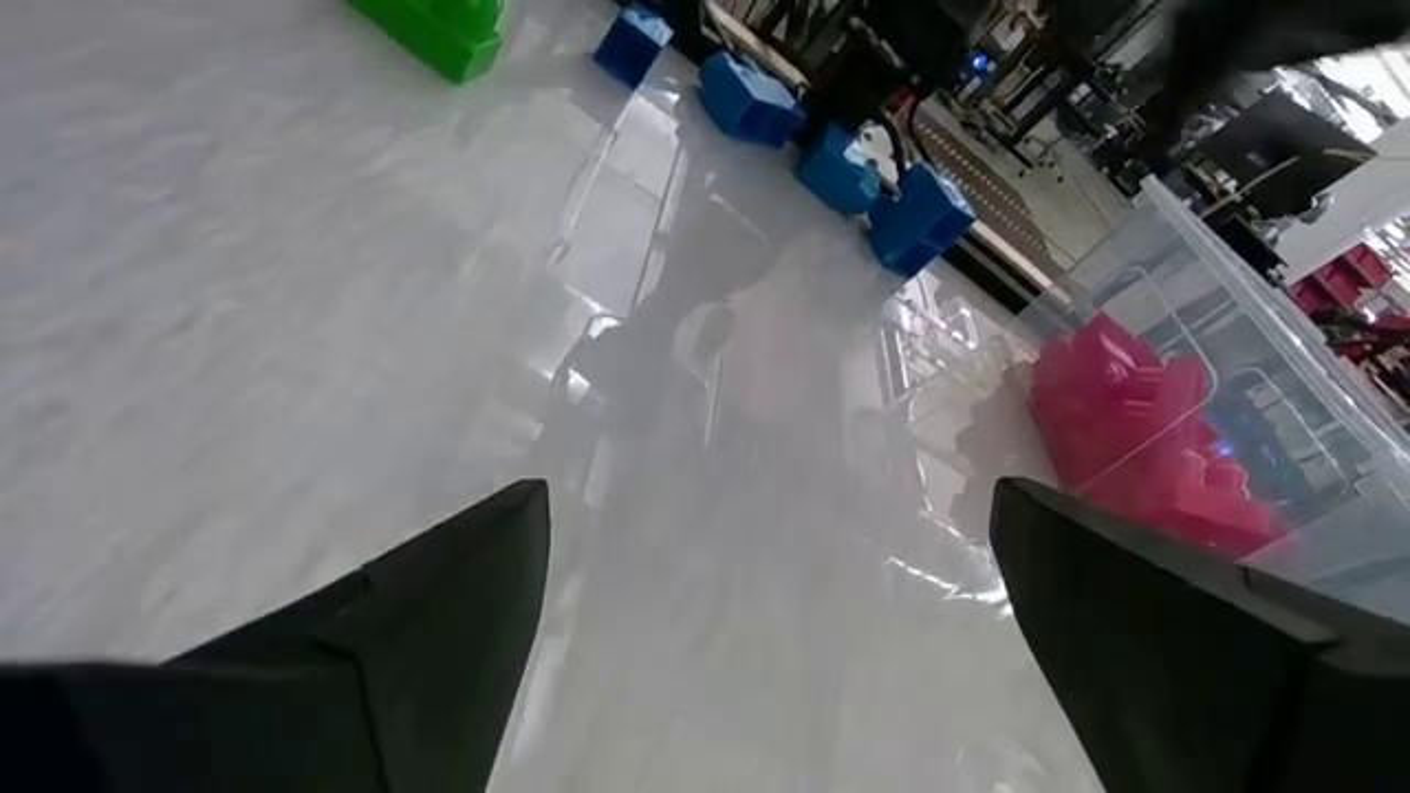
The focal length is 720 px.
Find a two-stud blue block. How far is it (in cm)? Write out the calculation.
Location: (922, 221)
Endpoints: (879, 259), (953, 185)
Span in the image = √((953 - 879)² + (259 - 185)²) = 105 px
Physical span ≈ 7.0 cm
Distance = focal length × physical span / span in the image = 720 × 7.0 / 105 = 48.0 cm
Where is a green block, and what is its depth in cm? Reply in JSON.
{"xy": [448, 40], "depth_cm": 32.8}
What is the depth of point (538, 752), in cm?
17.9
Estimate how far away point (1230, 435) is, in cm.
39.5
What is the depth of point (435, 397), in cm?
22.5
